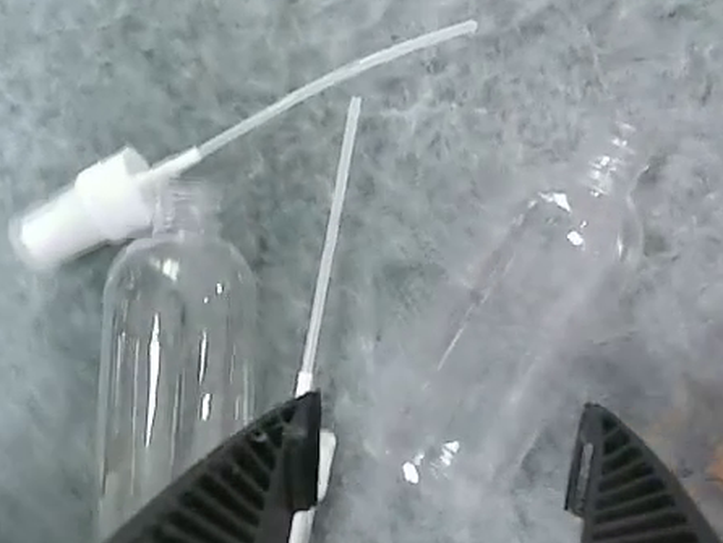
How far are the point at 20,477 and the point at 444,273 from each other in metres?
0.145

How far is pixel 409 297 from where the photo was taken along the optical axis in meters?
0.228

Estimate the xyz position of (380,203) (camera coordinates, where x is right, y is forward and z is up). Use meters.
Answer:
(0.006, 0.231, 0.021)

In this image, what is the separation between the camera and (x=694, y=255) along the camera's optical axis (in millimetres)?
227

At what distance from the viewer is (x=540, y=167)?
23.1 centimetres

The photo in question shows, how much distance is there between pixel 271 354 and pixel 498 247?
0.079m

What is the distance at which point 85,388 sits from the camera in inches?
9.02

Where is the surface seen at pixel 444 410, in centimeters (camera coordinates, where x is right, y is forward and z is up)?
(2.6, 22.5, -4.3)

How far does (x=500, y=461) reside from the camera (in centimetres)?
22.3

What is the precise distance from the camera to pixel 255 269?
0.231 meters

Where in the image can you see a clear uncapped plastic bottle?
(532, 313)

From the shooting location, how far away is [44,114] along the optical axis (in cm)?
23.7

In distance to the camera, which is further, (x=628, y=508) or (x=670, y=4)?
(x=670, y=4)

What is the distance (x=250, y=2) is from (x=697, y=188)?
15.4 centimetres

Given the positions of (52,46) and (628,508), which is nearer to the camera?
(628,508)

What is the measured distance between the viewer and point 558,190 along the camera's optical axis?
0.756 feet

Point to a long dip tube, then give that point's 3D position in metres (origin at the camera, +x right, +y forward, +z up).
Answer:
(88,209), at (-0.077, 0.213, 0.017)

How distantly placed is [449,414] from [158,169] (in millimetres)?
115
